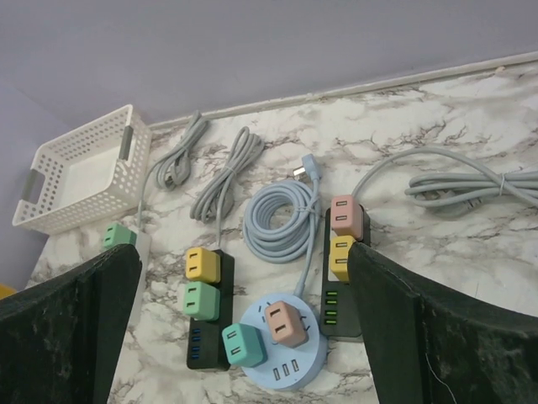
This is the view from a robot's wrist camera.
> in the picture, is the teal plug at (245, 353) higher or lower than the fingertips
lower
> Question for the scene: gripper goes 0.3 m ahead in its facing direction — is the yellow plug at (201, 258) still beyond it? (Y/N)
N
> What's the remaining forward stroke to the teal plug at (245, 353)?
0.045 m
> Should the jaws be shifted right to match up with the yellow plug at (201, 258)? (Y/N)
N
